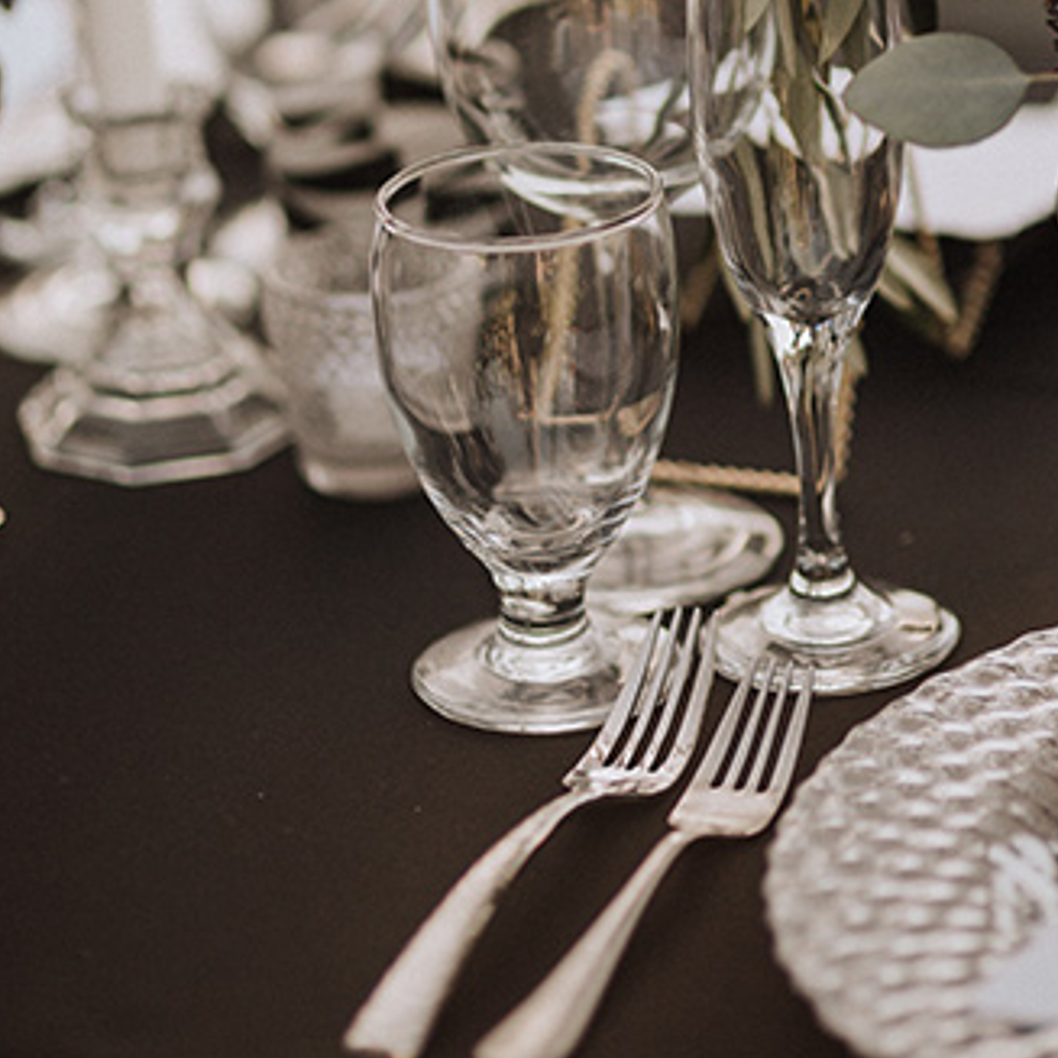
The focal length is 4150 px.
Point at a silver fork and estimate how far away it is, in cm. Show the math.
Pixel: (593, 778)
Opposite edges: (357, 1053), (713, 616)
Span in the image = √((713 - 357)² + (1053 - 616)²) = 564 px
Real span ≈ 13.2 cm
Distance = focal length × real span / span in the image = 4150 × 13.2 / 564 = 97.1 cm
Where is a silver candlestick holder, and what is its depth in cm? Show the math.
Pixel: (153, 321)
Opposite edges: (147, 114), (160, 483)
Span in the image = √((160 - 147)² + (483 - 114)²) = 369 px
Real span ≈ 10.5 cm
Distance = focal length × real span / span in the image = 4150 × 10.5 / 369 = 118.1 cm
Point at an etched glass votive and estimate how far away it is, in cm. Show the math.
Pixel: (331, 367)
Opposite edges: (305, 234), (360, 499)
Span in the image = √((360 - 305)² + (499 - 234)²) = 271 px
Real span ≈ 7.3 cm
Distance = focal length × real span / span in the image = 4150 × 7.3 / 271 = 111.8 cm
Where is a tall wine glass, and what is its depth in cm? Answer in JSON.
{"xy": [587, 1], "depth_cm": 107.4}
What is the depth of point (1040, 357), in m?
1.18
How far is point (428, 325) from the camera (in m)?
0.99
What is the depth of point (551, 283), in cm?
98.9
